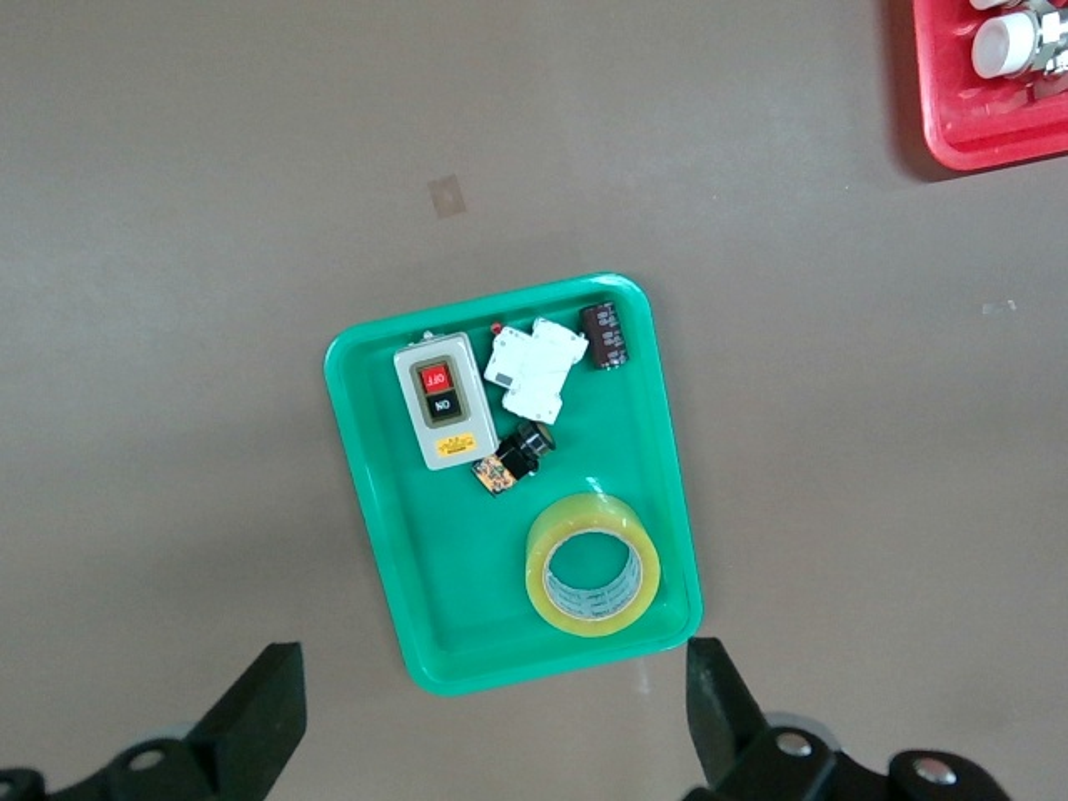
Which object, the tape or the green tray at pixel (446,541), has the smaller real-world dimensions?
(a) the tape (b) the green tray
a
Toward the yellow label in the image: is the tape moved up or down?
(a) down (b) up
b
